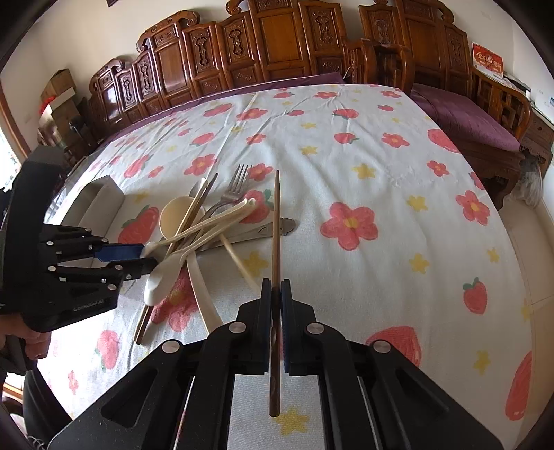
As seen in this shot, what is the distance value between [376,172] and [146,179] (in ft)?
1.212

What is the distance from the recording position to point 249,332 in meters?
0.079

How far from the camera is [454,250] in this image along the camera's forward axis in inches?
5.94

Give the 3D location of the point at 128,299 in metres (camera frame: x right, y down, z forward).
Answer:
(-0.165, 0.074, 0.189)

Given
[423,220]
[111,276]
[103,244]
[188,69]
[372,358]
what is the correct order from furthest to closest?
1. [188,69]
2. [423,220]
3. [103,244]
4. [111,276]
5. [372,358]

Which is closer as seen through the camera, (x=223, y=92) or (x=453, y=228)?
(x=453, y=228)

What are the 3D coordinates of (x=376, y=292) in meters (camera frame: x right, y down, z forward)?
(0.080, 0.047, 0.151)

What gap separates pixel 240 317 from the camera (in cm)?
8.9

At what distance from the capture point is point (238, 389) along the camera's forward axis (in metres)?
0.126

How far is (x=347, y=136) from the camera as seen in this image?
0.926ft

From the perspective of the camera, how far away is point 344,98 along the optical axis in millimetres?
383

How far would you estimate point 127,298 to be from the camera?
19.0cm

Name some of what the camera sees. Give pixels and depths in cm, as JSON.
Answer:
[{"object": "dark wooden chopstick", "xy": [276, 222], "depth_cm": 16.9}, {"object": "white tablecloth", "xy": [363, 194], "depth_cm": 21.1}]

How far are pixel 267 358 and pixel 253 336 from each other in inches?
0.48

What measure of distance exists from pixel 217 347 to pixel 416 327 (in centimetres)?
14.4

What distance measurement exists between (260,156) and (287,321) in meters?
0.250

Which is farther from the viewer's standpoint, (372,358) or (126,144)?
(126,144)

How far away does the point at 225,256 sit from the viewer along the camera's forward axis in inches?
7.82
